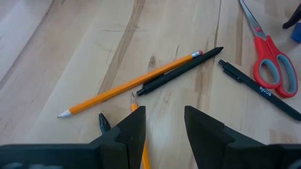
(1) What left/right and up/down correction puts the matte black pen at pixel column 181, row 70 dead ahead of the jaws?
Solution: You'd go 26mm right and 9mm up.
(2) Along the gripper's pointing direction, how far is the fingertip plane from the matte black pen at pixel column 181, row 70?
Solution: Estimated 88mm.
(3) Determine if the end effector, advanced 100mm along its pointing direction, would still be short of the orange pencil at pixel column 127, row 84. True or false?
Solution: False
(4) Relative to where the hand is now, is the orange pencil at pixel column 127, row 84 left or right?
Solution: It's left for the orange pencil at pixel column 127, row 84.
